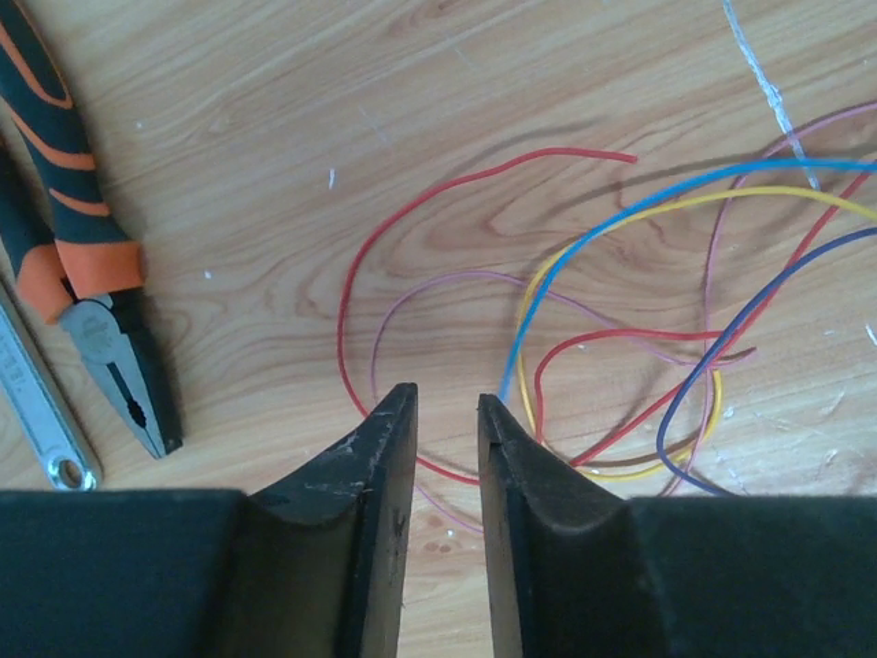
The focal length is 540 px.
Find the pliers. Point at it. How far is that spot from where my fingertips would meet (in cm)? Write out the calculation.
Where the fingertips would meet: at (444, 400), depth: about 14.9 cm
Pliers: at (77, 273), depth: about 19.6 cm
Ahead = object depth - fingertip depth = 19.6 - 14.9 = 4.7 cm
Right of the fingertips: about -13.6 cm
Down from the fingertips: about -4.1 cm
Distance = sqrt(ahead^2 + right^2 + down^2) = sqrt(4.7^2 + (-13.6)^2 + (-4.1)^2) = 15.0 cm
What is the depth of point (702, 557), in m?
0.031
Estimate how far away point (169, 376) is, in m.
0.220
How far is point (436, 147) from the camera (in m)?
0.172
